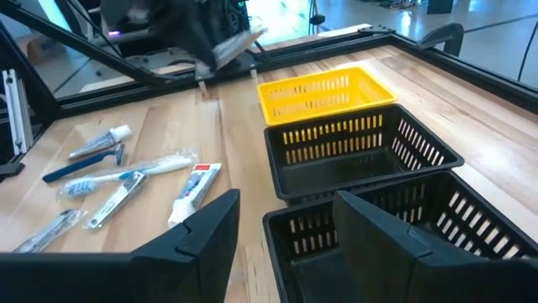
Q: What's the approach distance from the fingertips to the black baskets located at (361, 151)? I need it in m.
A: 0.208 meters
Q: Test item: indicate whether the black baskets located at (361, 151) is located left or right of the gripper.
A: Right
